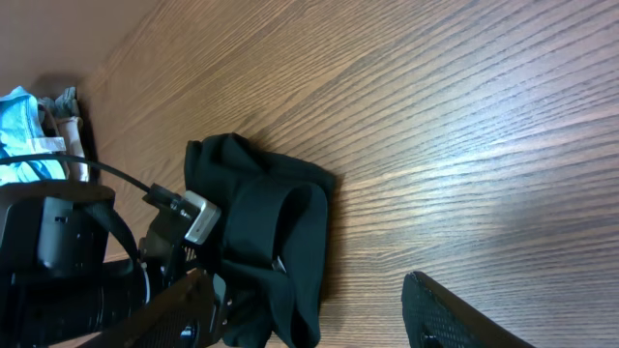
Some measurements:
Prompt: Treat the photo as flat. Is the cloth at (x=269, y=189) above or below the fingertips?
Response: above

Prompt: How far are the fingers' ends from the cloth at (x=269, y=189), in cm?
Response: 23.3 cm

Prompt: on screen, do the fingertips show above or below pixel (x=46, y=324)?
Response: above

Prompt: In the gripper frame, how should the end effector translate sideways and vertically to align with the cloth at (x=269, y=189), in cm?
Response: 4.0 cm left, 8.0 cm down

